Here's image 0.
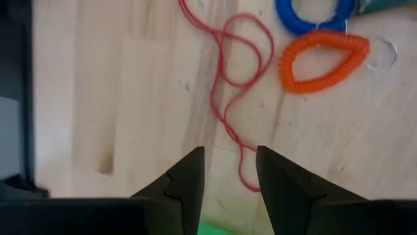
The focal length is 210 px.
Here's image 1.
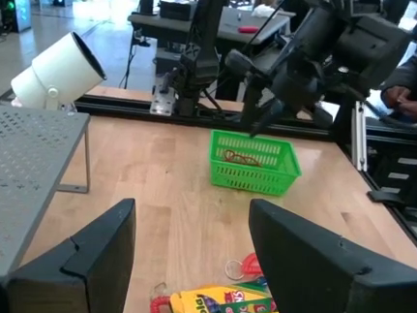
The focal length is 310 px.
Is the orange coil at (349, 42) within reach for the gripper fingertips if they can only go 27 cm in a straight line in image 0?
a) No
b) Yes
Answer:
b
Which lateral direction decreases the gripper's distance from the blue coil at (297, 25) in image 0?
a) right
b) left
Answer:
a
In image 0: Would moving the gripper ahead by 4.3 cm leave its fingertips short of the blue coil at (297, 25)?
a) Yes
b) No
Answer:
a
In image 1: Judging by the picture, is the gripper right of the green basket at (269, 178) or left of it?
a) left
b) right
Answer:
a
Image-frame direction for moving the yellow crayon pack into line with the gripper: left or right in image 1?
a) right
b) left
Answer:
b
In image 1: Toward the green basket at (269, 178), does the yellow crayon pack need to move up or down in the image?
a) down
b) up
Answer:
b
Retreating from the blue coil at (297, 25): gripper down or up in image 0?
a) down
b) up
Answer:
a
